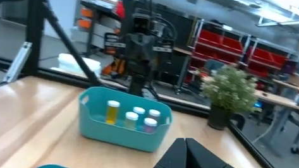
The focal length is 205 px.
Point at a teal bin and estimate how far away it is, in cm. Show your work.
Location: (121, 136)
Endpoints: (79, 108), (167, 129)
Span in pixels = √((167 - 79)² + (129 - 108)²) = 90 px
Actual span ≈ 18.1 cm
Distance = focal length · actual span / span in pixels = 205 · 18.1 / 90 = 41.2 cm
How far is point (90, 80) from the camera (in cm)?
71.2
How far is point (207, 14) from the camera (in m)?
4.573
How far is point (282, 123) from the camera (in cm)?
313.6
